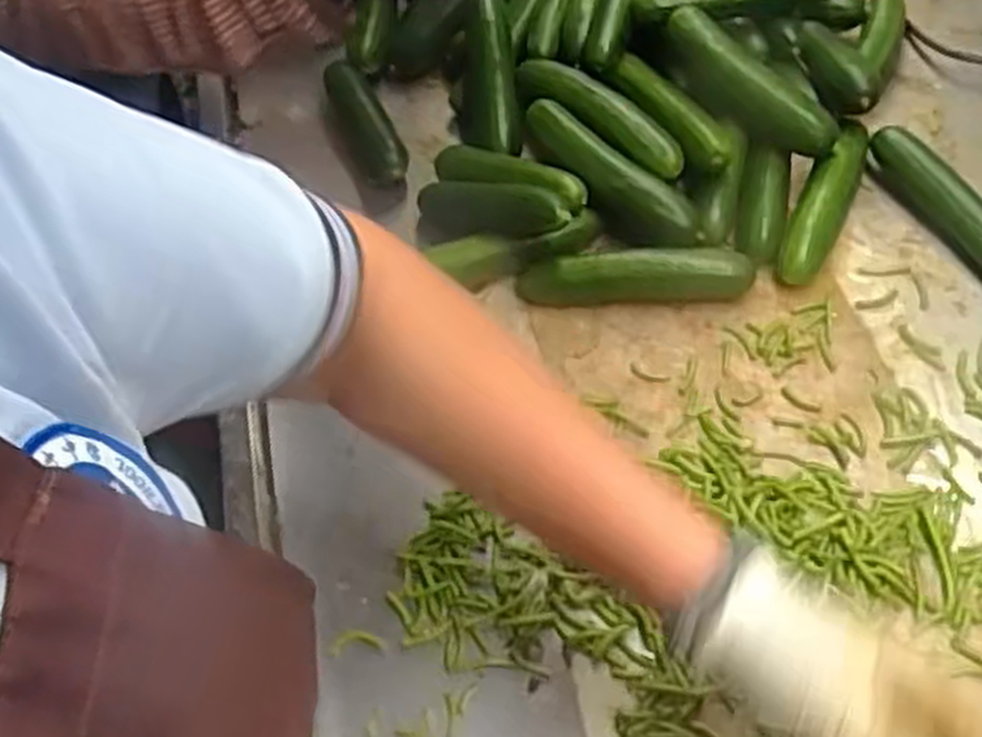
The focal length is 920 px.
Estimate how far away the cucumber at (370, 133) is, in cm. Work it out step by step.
Edges: (330, 62), (396, 190)
Real span ~ 10.5 cm
Apparent span = sqrt((396 - 330)**2 + (190 - 62)**2) = 144 px
Distance from the camera = focal length * real span / apparent span = 920 * 10.5 / 144 = 67.1 cm
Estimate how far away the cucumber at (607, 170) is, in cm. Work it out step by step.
Edges: (523, 117), (698, 244)
Real span ~ 14.0 cm
Apparent span = sqrt((698 - 523)**2 + (244 - 117)**2) = 216 px
Distance from the camera = focal length * real span / apparent span = 920 * 14.0 / 216 = 59.6 cm
